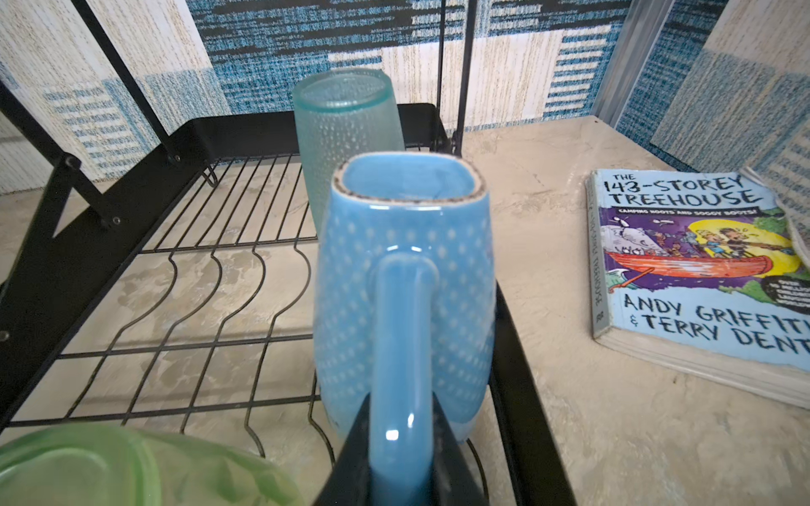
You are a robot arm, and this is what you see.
**Question:** Scanning the photo from the right edge inward, does the dimpled light-blue mug at [389, 224] show up earlier than the book at [701, 275]?
**Answer:** No

**Question:** Suppose the book at [701, 275] is dragged straight away from the dimpled light-blue mug at [389, 224]. Which way does it move in the camera's view, right or left?
**Answer:** Right

**Question:** Suppose a laser rangefinder on the camera measures both. Which reflection returns sooner, the book at [701, 275] or the dimpled light-blue mug at [389, 224]?
**Answer:** The dimpled light-blue mug

